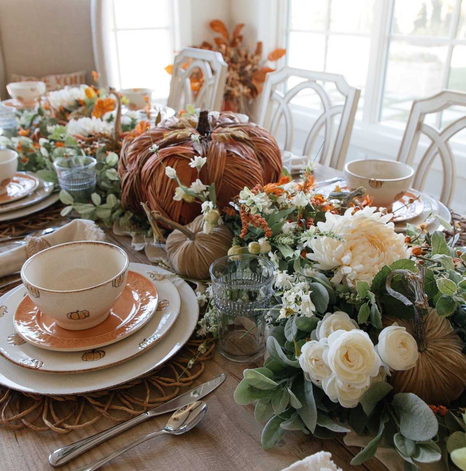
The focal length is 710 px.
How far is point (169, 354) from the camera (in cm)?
95.6
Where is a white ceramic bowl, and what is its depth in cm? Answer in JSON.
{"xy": [76, 282], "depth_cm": 105.1}
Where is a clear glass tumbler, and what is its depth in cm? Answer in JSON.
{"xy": [241, 305], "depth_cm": 97.3}
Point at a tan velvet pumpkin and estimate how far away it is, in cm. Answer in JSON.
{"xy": [197, 248], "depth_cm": 111.3}
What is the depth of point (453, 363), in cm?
84.0
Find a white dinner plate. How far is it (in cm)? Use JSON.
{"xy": [416, 218], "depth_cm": 126.3}
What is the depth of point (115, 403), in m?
0.916
